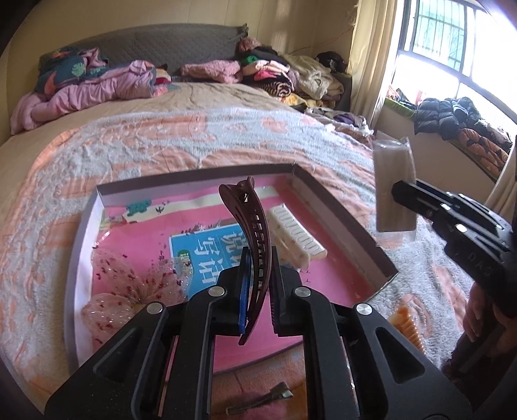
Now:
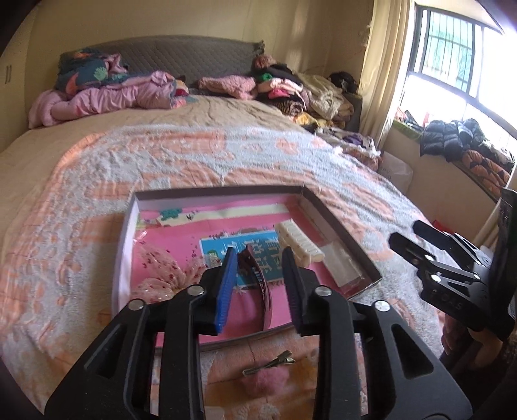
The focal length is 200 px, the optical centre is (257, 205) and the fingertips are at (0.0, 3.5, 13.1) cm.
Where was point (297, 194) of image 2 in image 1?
[288, 174]
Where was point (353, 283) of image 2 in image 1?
[363, 280]
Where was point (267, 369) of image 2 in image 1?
[256, 408]
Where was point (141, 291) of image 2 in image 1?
[86, 313]
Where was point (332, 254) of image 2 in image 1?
[335, 246]
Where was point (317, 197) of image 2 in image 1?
[311, 176]
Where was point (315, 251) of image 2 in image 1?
[315, 248]
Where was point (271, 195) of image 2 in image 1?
[257, 177]
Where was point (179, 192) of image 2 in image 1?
[148, 181]
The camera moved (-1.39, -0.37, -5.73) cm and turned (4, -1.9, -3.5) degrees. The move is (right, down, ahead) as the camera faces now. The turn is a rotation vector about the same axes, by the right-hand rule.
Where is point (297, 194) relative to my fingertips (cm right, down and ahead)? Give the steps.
Same point in image 1: (288, 174)
Lens distortion: small
Without the rotation = (288, 174) rotated by (-4, 1.9, 3.5) degrees = (296, 190)
Disparity in y = 190 - 194 = -4 px, too small to triangulate
Depth: about 37.1 cm
Right of the camera = (x - centre x) * depth / focal length = (297 - 257) * 37.1 / 200 = 7.4 cm
Down from the camera = (y - centre y) * depth / focal length = (194 - 205) * 37.1 / 200 = -2.0 cm
Offset = (right, down, depth) - fingertips = (7.4, -2.0, 37.1) - (0.0, 3.5, 13.1) = (7.4, -5.5, 24.0) cm
Between the fingers? no
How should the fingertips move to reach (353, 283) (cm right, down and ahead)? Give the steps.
Same point in image 1: (363, 280)
Lens distortion: large, but it has little effect on this depth
Without the rotation = (363, 280) rotated by (-4, 1.9, 3.5) degrees = (370, 305)
Disparity in y = 305 - 283 = 22 px
Pixels from centre = 305 - 205 = 100 px
Depth = (focal length * move down - pixels from centre * move ahead) / disparity = (200 * (-0.37) - 100 * (-5.73)) / 22 = (-74 - (-573)) / 22 = 499 / 22 = 22.7 cm
Right of the camera: about 12.7 cm
Down from the camera: about 10.2 cm
Offset = (right, down, depth) - fingertips = (12.7, 10.2, 22.7) - (0.0, 3.5, 13.1) = (12.7, 6.7, 9.6) cm
Between the fingers? no
